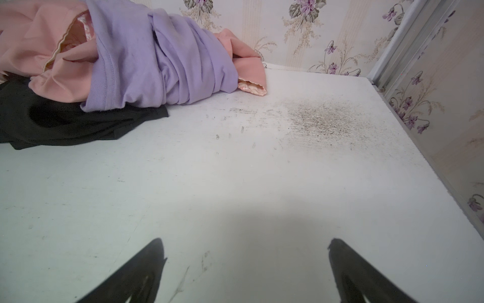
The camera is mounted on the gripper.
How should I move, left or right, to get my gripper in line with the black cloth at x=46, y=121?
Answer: left
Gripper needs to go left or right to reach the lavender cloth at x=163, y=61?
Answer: left
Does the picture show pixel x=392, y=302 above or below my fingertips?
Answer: below
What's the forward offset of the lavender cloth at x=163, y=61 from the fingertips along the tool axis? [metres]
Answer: 0.19 metres
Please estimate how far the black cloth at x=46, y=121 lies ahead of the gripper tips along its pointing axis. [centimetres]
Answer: 13 centimetres
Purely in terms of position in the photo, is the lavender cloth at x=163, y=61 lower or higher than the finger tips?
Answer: higher
